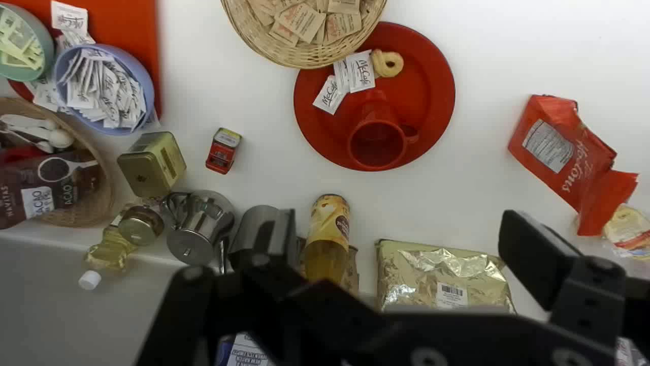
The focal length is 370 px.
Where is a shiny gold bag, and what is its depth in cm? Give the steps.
Position in the image: (442, 272)
Edge pixels: (377, 274), (506, 278)
Size in pixels = √((506 - 377)² + (278 - 274)²) = 129 px
Actual size ≈ 26.0 cm
Depth = focal length · actual size / size in pixels = 370 · 26.0 / 129 = 74.6 cm
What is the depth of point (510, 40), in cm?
55.5
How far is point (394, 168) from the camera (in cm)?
67.2
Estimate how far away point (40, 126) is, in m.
0.671
